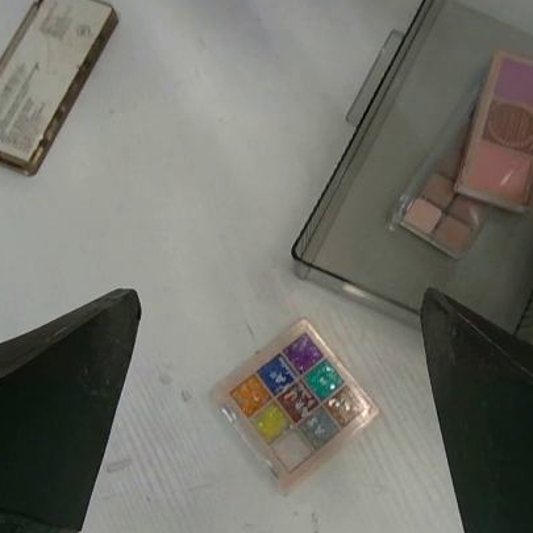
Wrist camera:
[INFO] depth at the multicolour palette at (296,403): 11.5 inches
[INFO] the pink palette at (508,132) approach depth from the jaw tips: 7.0 inches
[INFO] fingertips to the smaller tan palette at (438,211): 7.9 inches
[INFO] the pink palette at (508,132) sideways distance from gripper: 5.3 inches to the right
